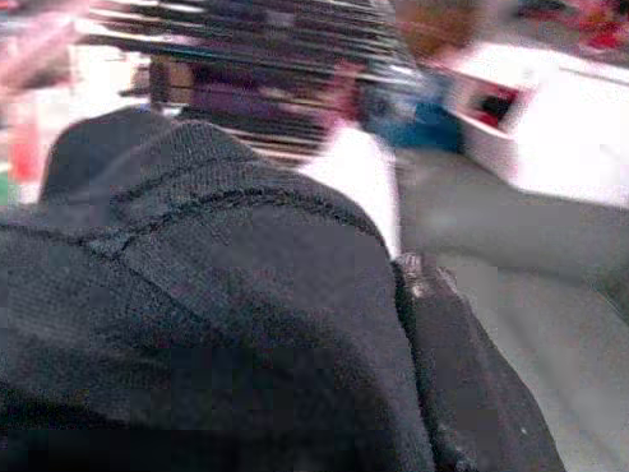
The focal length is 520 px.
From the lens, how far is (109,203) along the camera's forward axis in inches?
2.69

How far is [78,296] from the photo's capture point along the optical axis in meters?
0.064

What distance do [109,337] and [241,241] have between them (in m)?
0.020

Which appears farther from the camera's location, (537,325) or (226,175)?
(537,325)

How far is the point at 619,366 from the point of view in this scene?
87.9 cm

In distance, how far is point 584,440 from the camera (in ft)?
2.337

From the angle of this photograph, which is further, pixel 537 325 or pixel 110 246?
pixel 537 325

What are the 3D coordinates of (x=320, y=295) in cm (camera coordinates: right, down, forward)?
(0.1, 0.7, 6.4)

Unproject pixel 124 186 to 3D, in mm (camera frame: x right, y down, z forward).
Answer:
(-25, -7, 70)

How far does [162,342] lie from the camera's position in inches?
2.49

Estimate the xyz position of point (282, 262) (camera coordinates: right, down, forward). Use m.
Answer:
(-0.004, 0.003, 0.065)

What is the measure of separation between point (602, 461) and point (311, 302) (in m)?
0.794

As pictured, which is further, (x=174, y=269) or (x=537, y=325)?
(x=537, y=325)

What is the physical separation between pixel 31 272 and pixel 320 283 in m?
0.036

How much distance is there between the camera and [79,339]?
0.064 metres

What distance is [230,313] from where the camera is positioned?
61 millimetres

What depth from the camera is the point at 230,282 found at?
62mm

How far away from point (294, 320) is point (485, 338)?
0.028 meters

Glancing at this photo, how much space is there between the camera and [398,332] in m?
0.067
